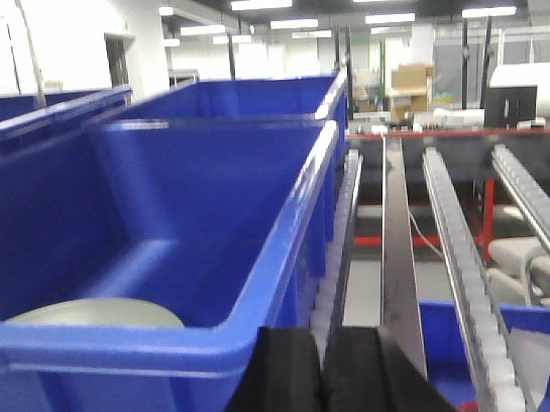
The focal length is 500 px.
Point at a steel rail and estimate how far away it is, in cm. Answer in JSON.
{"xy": [399, 253], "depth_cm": 62.5}
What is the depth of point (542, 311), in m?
1.158
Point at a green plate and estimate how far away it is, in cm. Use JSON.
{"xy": [97, 313], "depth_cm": 50.8}
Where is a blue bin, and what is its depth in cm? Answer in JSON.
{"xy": [152, 347], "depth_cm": 23.2}
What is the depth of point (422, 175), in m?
1.141
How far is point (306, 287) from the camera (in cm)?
54.1
